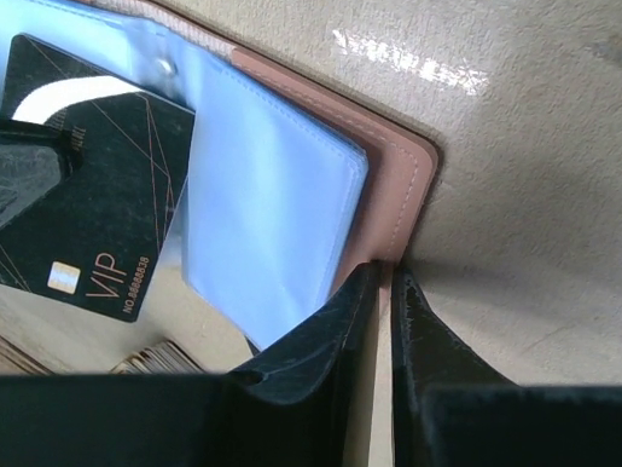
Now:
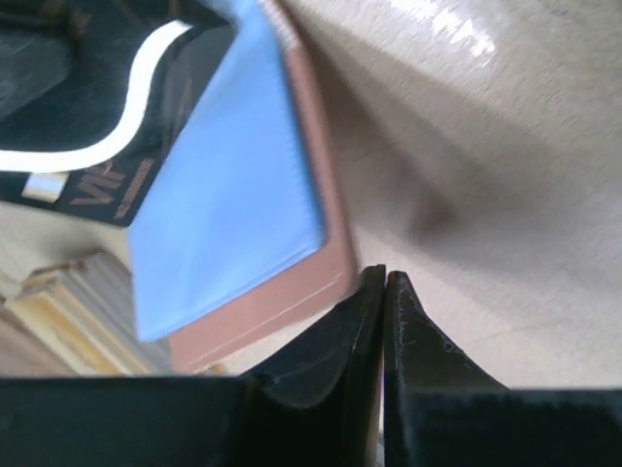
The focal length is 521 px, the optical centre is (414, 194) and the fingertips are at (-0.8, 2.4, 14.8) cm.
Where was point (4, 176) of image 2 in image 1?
[31, 270]
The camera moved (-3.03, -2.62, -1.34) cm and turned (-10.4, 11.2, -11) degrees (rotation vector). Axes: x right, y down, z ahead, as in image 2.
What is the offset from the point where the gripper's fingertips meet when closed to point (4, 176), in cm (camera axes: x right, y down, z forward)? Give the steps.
Same point in image 1: (31, 270)
Lens distortion: small
Corrected for the turn = (31, 270) rotated by (10.4, -11.2, 11) degrees = (-156, 81)
Disparity in x = -156 - 4 = -160 px
Pixels from centre = -156 - 414 = -570 px
Depth = (focal length · move right - pixels from centre · move ahead) / disparity = (521 · (-3.03) - (-570) · (-1.34)) / (-160) = (-1578.63 - 763.8) / (-160) = -2342.43 / (-160) = 14.6 cm
Right of the camera ≈ -11.7 cm
Down from the camera ≈ -0.5 cm
From the fingertips = (right, down, depth) - fingertips = (-11.7, -0.5, 14.6) - (-0.8, 2.4, 14.8) = (-10.9, -2.9, -0.2) cm
Between the fingers? no
